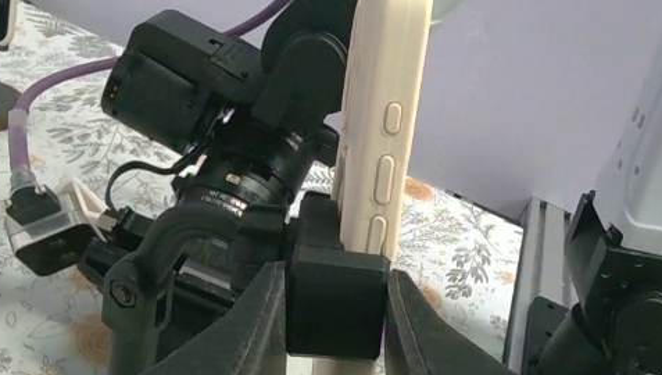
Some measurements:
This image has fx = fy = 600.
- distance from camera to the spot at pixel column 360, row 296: 13.0 cm.
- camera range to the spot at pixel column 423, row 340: 9.5 cm.
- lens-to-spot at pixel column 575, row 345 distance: 38.6 cm.
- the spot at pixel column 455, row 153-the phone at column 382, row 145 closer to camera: The phone at column 382, row 145.
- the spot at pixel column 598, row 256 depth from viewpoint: 34.1 cm.
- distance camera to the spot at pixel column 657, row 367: 34.7 cm.
